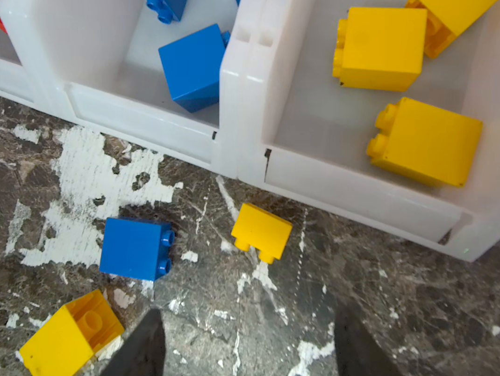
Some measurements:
Q1. If a banner gradually covered the image from the bottom up, which of the blue lego at (137, 249) or the bigger yellow lego at (67, 344) would be hidden first?
A1. the bigger yellow lego

Q2. After rotating this photo by 360 degrees, is the bigger yellow lego at (67, 344) to the left or right of the small yellow lego at (261, 232)?
A2. left

Q3. If you flipped this picture across its vertical axis, on which side of the blue lego at (137, 249) would the small yellow lego at (261, 232) be: right or left?
A3. left

Q4. On which side of the blue lego at (137, 249), left or right as the camera sees it, should a brace go so it doesn't tip when the gripper pulls it sideways?
A4. right

